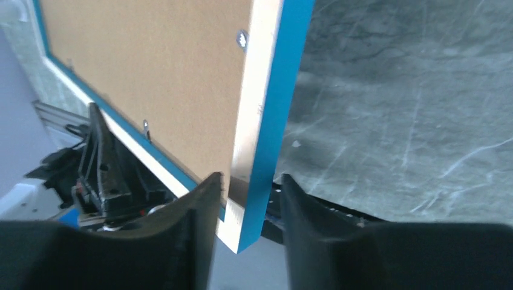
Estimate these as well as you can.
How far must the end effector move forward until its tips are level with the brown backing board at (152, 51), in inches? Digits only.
3.8
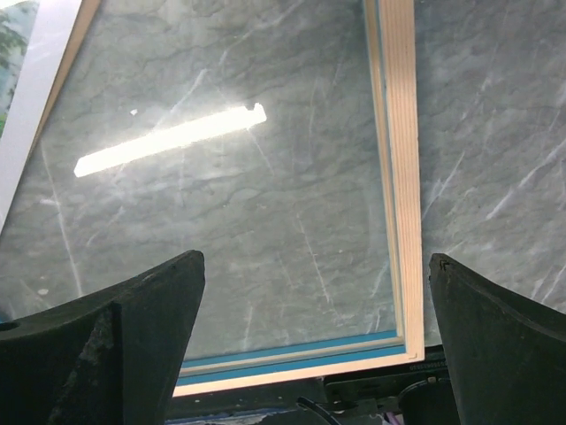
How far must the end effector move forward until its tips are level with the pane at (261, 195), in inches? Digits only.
3.1
